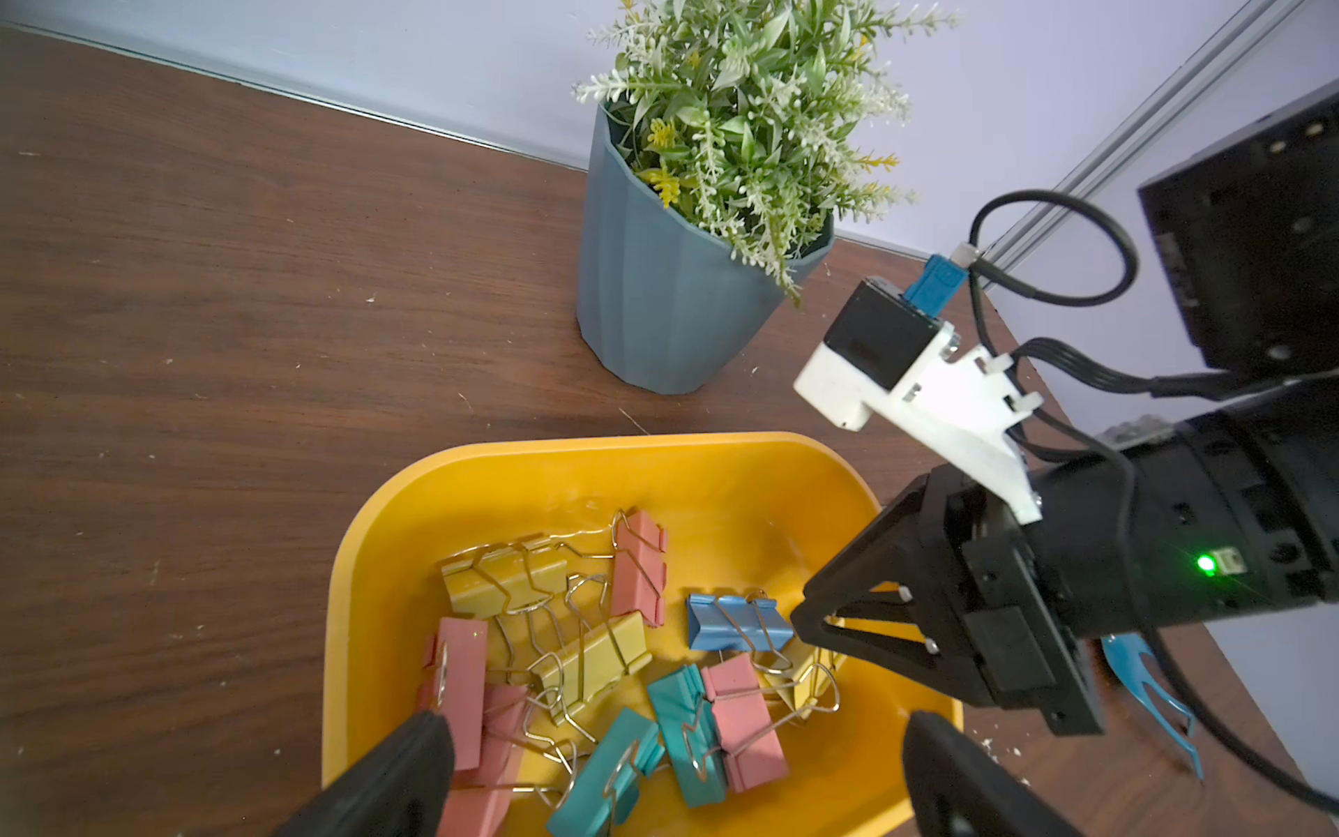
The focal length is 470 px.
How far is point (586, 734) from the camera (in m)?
0.204
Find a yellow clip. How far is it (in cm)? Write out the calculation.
Location: (588, 672)
Edge pixels: (548, 691), (645, 635)
Apparent size = √((645 - 548)² + (691 - 635)²) = 112 px
Real size ≈ 4.8 cm
Distance = focal length · real size / apparent size = 470 · 4.8 / 112 = 20.1 cm
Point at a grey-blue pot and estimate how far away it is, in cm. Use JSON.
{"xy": [676, 306], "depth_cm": 24.3}
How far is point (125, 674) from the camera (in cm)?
16.6
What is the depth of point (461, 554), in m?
0.219
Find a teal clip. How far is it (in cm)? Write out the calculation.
Location: (685, 719)
Edge pixels: (665, 746), (716, 729)
Apparent size = √((716 - 665)² + (746 - 729)²) = 54 px
Real size ≈ 2.5 cm
Distance = focal length · real size / apparent size = 470 · 2.5 / 54 = 21.8 cm
